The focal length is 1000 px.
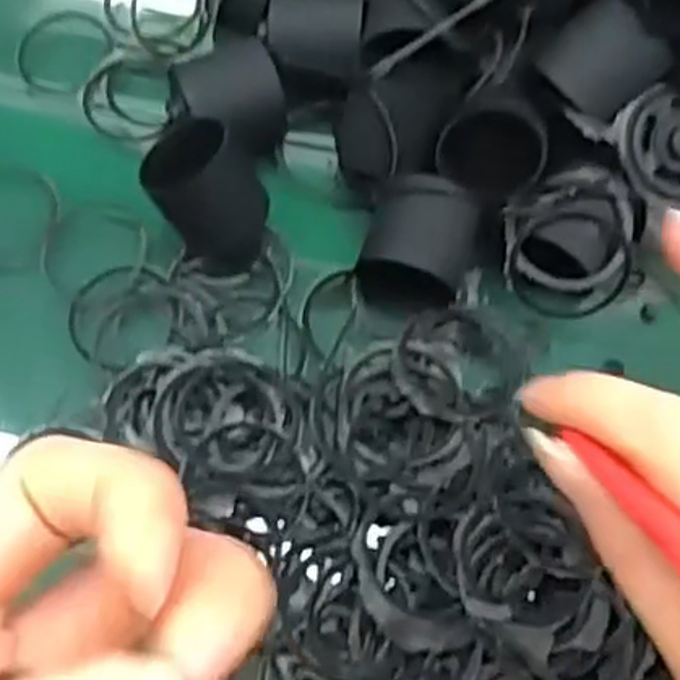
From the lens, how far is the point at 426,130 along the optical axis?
0.296 meters

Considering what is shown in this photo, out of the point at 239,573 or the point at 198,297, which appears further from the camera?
the point at 198,297

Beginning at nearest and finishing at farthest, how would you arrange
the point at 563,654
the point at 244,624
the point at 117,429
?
the point at 244,624 < the point at 563,654 < the point at 117,429

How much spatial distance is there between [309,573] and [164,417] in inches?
2.28

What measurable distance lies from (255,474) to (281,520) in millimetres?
14

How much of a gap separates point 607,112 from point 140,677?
0.223 meters

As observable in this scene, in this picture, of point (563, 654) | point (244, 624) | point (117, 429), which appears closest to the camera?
point (244, 624)

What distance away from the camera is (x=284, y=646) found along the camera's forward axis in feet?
0.892

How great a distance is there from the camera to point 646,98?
0.292 meters

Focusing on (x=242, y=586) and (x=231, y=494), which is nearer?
(x=242, y=586)

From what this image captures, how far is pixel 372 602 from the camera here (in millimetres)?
266

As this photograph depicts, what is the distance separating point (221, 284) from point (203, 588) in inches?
6.57

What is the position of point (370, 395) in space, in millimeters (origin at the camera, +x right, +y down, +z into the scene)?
(8, 16, 293)

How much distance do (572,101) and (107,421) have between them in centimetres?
16.1

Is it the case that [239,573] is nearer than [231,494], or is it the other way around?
[239,573]

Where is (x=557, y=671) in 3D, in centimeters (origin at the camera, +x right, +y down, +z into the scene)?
(5.3, 8.1, 26.1)

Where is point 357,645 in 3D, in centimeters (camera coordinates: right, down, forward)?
(0.4, 8.0, 27.3)

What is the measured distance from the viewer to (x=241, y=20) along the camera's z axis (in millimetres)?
320

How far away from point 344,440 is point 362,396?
0.047 feet

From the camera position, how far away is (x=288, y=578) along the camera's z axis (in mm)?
276

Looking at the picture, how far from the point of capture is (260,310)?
0.306 meters

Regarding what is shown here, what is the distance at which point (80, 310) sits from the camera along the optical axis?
0.992ft

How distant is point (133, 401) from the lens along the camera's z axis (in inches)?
11.43
